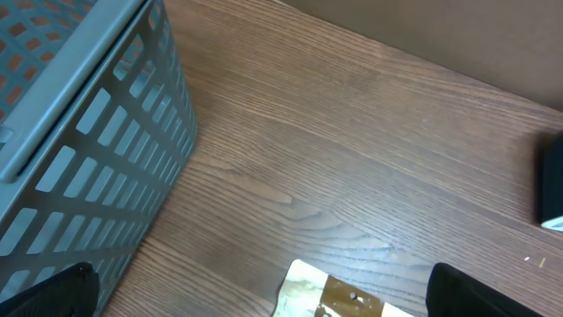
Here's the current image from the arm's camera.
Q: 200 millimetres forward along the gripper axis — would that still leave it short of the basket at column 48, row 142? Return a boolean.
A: False
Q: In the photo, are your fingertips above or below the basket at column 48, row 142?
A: Below
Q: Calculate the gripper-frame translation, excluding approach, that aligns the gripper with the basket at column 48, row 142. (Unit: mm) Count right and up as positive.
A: [-97, 22]
